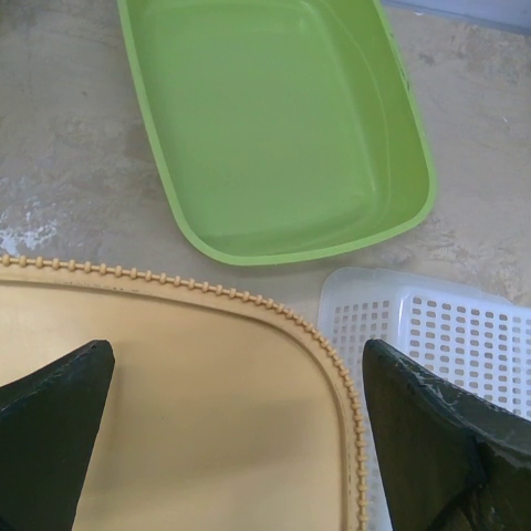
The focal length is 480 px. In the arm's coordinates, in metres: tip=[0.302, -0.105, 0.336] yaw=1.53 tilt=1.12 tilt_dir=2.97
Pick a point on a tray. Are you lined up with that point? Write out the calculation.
Tray: pixel (228, 448)
Where the gripper would land, going straight down: (220, 355)
Offset right in the picture ≈ 0.004 m
Offset up in the picture ≈ -0.034 m
Picture right, in the arm's axes = (cos(yaw), sin(yaw)) = (cos(1.53), sin(1.53)) = (0.041, 0.999)
Picture up, in the arm's axes = (-sin(yaw), cos(yaw)) = (-0.999, 0.041)
Move = offset right × picture right + offset up × picture up = 0.004 × (0.041, 0.999) + (-0.034) × (-0.999, 0.041) = (0.034, 0.003) m
Target = tip + move = (0.302, -0.105) + (0.034, 0.003) = (0.336, -0.102) m
Length of the move = √(0.034² + 0.003²) = 0.034 m
Lined up (within 0.02 m)? 0.034 ≥ 0.02, so no
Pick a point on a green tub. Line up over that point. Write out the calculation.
Green tub: pixel (281, 115)
Where the gripper would land, going straight down: (220, 355)
Offset right in the picture ≈ 0.117 m
Offset up in the picture ≈ 0.296 m
Picture right, in the arm's axes = (cos(yaw), sin(yaw)) = (cos(1.53), sin(1.53)) = (0.041, 0.999)
Picture up, in the arm's axes = (-sin(yaw), cos(yaw)) = (-0.999, 0.041)
Move = offset right × picture right + offset up × picture up = 0.117 × (0.041, 0.999) + 0.296 × (-0.999, 0.041) = (-0.291, 0.129) m
Target = tip + move = (0.302, -0.105) + (-0.291, 0.129) = (0.011, 0.024) m
Length of the move = √((-0.291)² + 0.129²) = 0.318 m
Lined up to begin with (within 0.02 m)? 0.318 ≥ 0.02, so no
